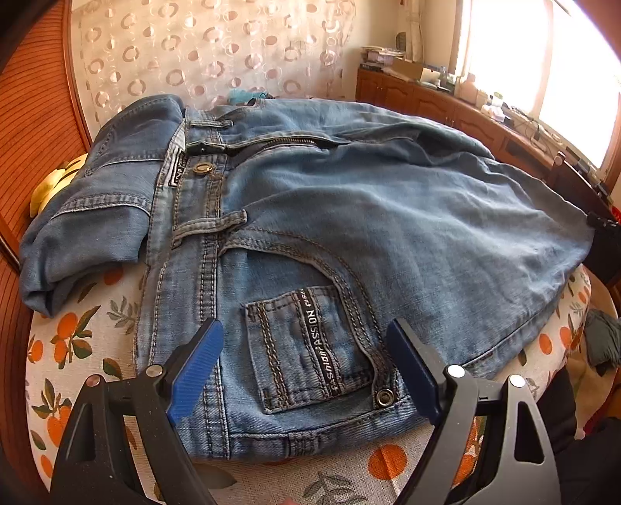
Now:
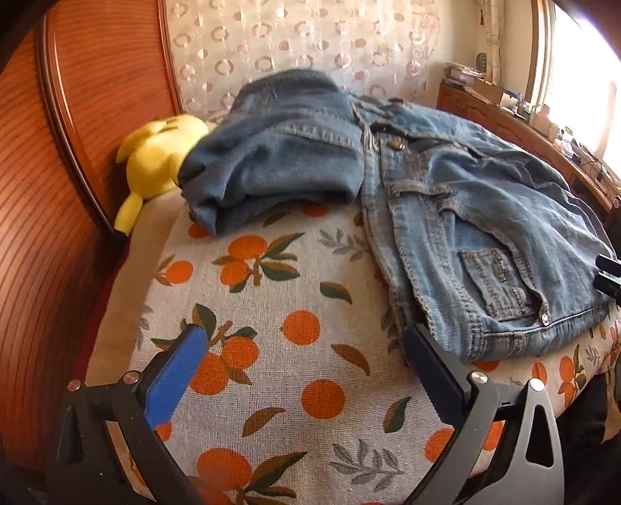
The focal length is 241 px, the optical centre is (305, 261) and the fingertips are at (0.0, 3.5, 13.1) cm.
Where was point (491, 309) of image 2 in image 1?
[266, 395]
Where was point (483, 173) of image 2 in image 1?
[341, 167]
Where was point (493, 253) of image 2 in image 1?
[299, 299]
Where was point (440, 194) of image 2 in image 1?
[230, 226]
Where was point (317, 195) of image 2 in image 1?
[99, 267]
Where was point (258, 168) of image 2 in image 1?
[55, 254]
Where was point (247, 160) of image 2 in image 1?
[45, 250]
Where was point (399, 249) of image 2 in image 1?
[154, 323]
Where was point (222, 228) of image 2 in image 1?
[51, 310]
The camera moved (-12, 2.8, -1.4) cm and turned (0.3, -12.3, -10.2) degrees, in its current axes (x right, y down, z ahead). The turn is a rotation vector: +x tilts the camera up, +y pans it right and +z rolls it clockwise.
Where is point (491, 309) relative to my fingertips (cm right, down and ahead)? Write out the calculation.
Same point in image 1: (266, 395)
Lens distortion: too large to triangulate
Estimated depth ≈ 11.3 cm
Right of the camera ≈ 11.5 cm
Down from the camera ≈ 2.9 cm
From the fingertips = (right, down, depth) - fingertips = (11.5, 2.9, 11.3) - (0.0, 3.5, 13.1) = (11.5, -0.6, -1.8) cm
Between the fingers? no
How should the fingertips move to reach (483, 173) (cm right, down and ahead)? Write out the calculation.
Same point in image 1: (341, 167)
Lens distortion: too large to triangulate
Estimated depth ≈ 20.5 cm
Right of the camera ≈ 20.4 cm
Down from the camera ≈ -10.1 cm
From the fingertips = (right, down, depth) - fingertips = (20.4, -10.1, 20.5) - (0.0, 3.5, 13.1) = (20.4, -13.6, 7.4) cm
Between the fingers? no
